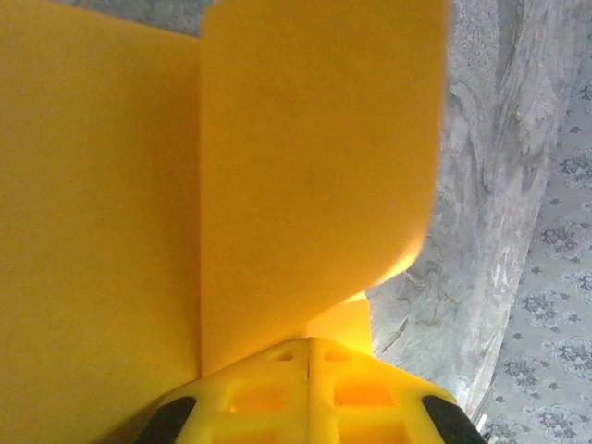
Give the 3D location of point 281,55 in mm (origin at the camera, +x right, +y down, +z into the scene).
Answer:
(-3, -30, 65)

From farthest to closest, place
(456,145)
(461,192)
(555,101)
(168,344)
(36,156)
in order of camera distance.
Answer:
(555,101)
(461,192)
(456,145)
(168,344)
(36,156)

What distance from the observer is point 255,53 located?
61 millimetres

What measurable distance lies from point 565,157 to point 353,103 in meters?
0.642

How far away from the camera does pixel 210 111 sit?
0.058 meters

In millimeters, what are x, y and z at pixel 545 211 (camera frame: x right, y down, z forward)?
(400, -18, 588)

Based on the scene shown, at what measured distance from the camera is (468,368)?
1.126ft

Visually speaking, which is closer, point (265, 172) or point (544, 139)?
point (265, 172)

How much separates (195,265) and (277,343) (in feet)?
0.100

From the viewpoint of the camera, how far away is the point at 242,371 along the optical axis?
2.87 inches

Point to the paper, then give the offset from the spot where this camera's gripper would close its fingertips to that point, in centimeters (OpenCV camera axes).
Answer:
[314, 166], offset (0.2, -4.7, -1.6)

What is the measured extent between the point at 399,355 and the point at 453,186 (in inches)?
3.27

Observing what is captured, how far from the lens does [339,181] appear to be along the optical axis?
8.4 centimetres

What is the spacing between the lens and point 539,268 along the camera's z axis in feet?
1.942

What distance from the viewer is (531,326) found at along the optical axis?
59.8cm

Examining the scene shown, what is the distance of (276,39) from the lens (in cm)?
6.3

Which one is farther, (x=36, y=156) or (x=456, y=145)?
(x=456, y=145)

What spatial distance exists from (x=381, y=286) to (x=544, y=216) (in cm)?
58.9
